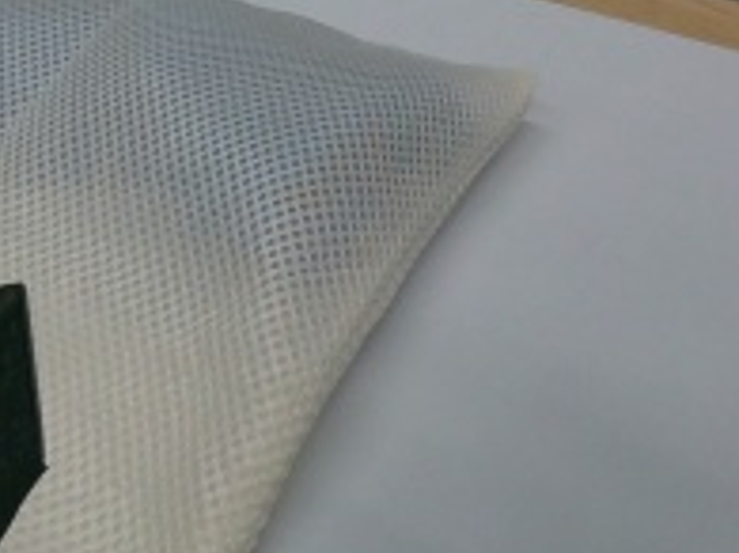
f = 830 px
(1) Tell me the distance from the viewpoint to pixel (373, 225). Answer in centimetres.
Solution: approx. 25.4 centimetres
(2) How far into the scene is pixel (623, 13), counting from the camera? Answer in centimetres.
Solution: approx. 44.7 centimetres
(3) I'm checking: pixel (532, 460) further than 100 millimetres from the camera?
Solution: yes
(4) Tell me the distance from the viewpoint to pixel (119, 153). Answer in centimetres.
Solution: approx. 25.9 centimetres
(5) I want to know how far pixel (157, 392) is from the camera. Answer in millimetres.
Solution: approx. 219 millimetres
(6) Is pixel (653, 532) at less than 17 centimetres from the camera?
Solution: no
